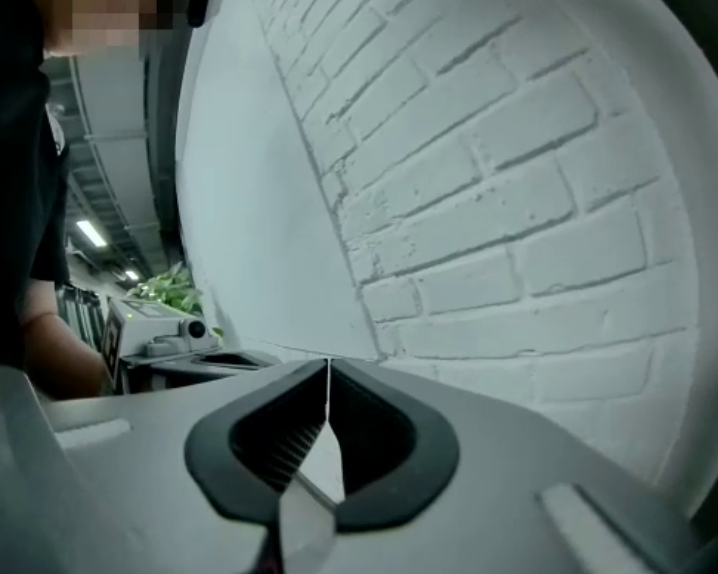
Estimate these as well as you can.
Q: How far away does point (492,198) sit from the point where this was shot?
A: 0.196 meters.
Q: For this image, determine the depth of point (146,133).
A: 1.221 meters.
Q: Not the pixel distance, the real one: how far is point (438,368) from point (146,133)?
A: 2.695 meters.
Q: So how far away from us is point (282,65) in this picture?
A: 0.320 meters.
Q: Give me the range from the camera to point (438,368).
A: 0.297 meters.
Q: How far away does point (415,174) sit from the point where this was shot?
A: 0.241 meters.
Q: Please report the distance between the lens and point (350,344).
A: 0.414 meters.
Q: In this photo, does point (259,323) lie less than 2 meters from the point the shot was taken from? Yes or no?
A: Yes.
